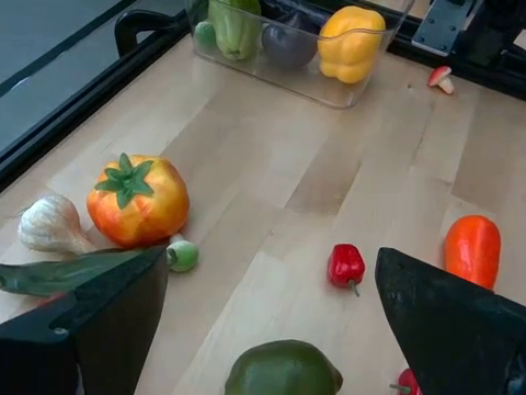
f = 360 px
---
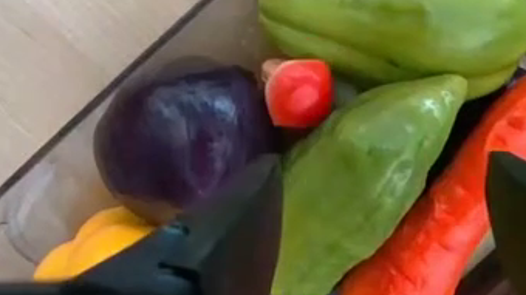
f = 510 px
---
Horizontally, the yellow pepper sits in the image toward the left.
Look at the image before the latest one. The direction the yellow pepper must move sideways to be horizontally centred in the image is left.
